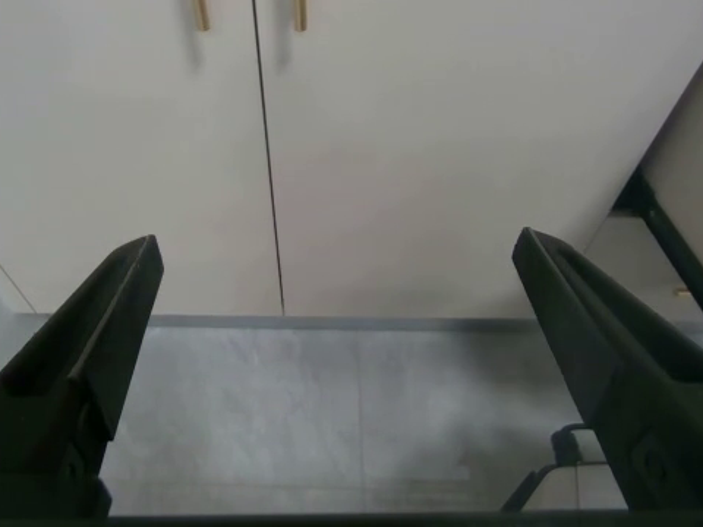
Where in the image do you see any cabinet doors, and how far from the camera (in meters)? [425, 147], 0.508 meters
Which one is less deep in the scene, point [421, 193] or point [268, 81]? That would be point [268, 81].
